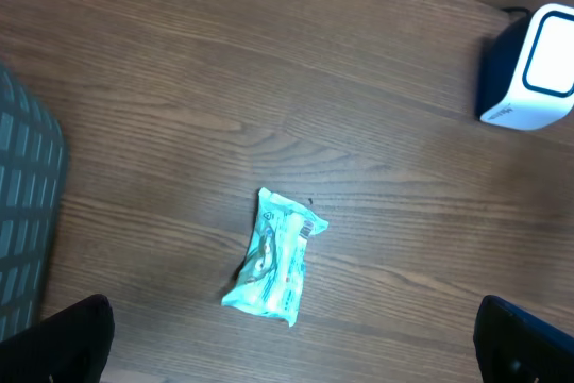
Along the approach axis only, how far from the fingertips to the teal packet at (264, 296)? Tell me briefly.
19.5 cm from the fingertips.
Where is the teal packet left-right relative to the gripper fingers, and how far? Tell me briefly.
Probably 2.5 cm left.
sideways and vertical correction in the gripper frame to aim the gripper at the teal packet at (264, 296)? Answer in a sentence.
Move the gripper 2.5 cm left and 17.4 cm down.
